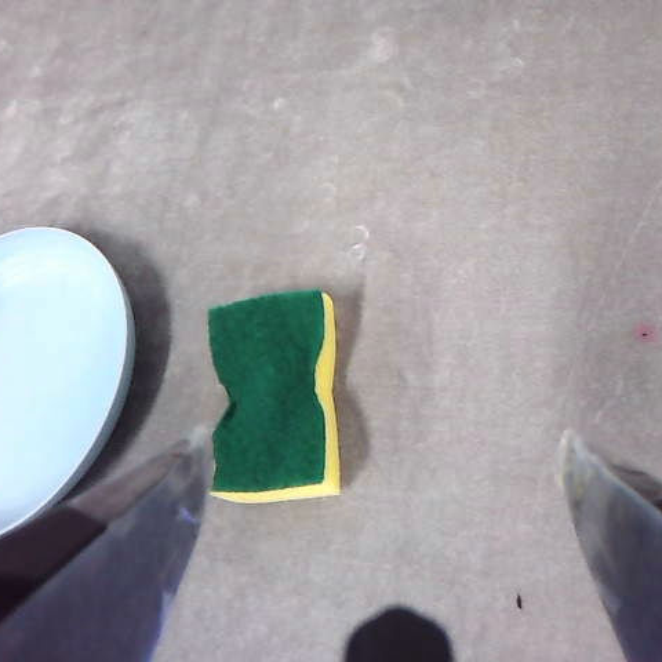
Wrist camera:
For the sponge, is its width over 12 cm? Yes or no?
No.
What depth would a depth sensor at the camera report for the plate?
39.5 cm.
